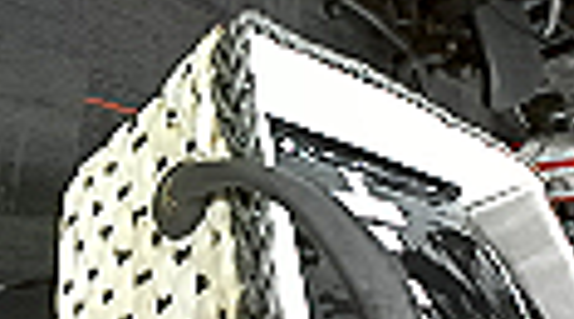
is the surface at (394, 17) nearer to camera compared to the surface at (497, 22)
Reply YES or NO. NO
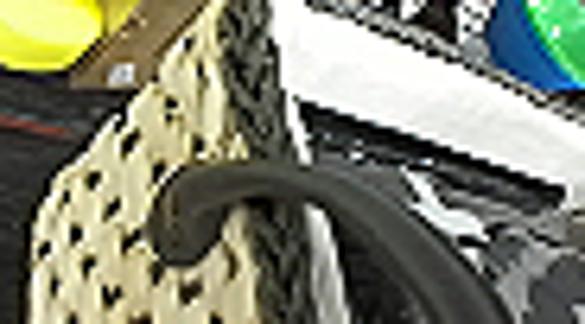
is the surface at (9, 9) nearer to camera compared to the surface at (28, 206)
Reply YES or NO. YES
